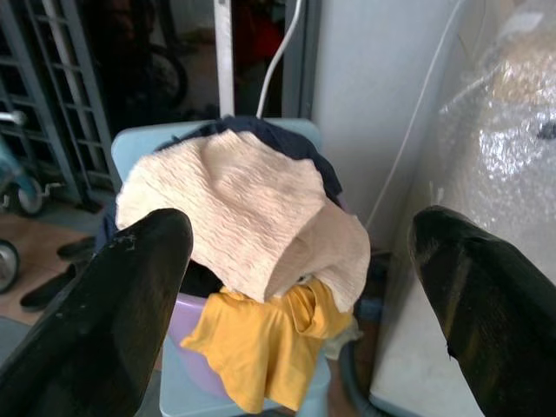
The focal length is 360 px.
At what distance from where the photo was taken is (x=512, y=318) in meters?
0.06

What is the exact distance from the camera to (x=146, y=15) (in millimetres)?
1071

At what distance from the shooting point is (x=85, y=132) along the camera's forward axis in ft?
4.07

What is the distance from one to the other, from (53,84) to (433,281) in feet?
4.58

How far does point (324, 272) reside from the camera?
388mm

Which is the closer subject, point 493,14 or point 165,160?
point 165,160

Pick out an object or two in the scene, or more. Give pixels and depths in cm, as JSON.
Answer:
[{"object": "dark garment", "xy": [261, 134], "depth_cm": 43.2}, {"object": "cream waffle-textured cloth", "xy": [253, 209], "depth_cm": 33.3}, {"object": "soft yellow garment", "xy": [261, 348], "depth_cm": 37.9}]

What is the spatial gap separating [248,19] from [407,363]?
963mm

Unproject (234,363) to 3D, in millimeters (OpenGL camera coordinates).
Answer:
(-52, -175, -398)

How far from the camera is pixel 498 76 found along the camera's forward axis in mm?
383

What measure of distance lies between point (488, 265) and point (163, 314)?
0.07 metres

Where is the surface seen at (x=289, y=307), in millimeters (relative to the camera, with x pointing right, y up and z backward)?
(9, -103, -365)

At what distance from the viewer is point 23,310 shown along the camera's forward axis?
1037mm

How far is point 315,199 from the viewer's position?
0.35 metres

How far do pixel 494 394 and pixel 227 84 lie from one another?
116.3 cm

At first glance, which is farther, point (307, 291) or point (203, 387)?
point (203, 387)

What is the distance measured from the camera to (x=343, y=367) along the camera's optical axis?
913 millimetres

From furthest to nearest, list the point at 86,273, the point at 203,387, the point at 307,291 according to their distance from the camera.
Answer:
the point at 203,387
the point at 307,291
the point at 86,273
